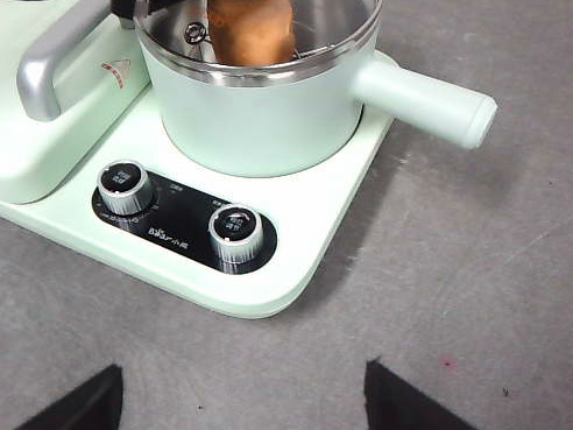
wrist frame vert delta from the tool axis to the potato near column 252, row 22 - 88 millimeters up
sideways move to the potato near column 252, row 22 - 6 millimeters to the right
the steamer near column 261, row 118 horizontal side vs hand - right
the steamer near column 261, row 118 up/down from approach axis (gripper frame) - 34 millimeters up
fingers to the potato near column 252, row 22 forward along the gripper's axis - 249 millimeters
